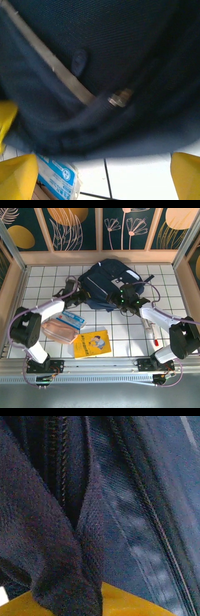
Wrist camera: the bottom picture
To aim at the zipper at column 55, row 432, where should the TCP go, across and up or down? Measure in inches. No need to be exact. Format: JSON Positive means right and up.
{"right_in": 0, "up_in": 2}

